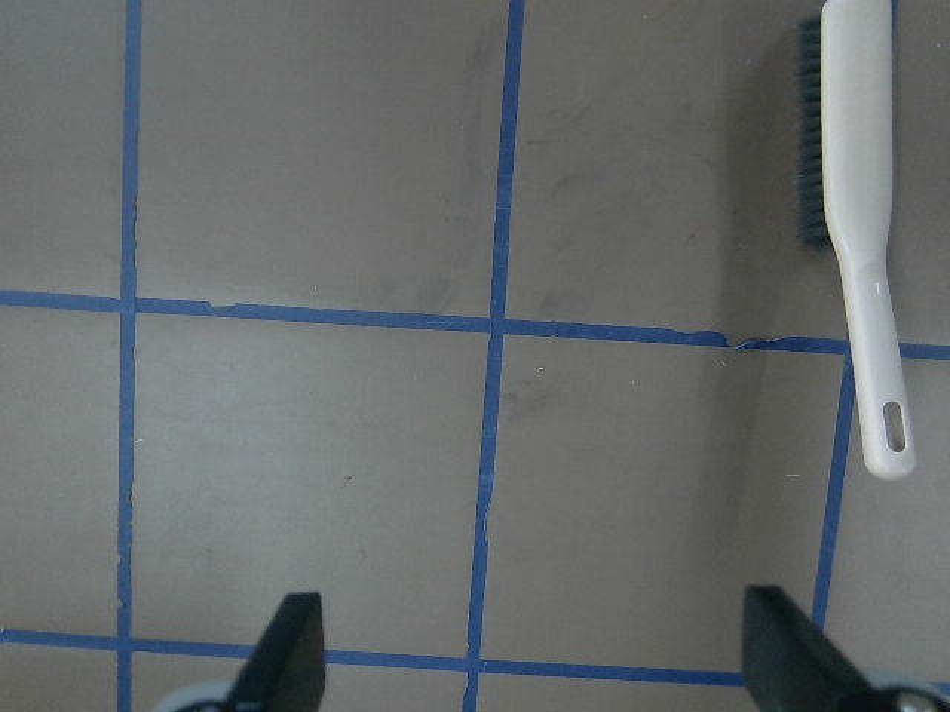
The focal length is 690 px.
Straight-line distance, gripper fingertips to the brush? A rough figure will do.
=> 35 centimeters away.
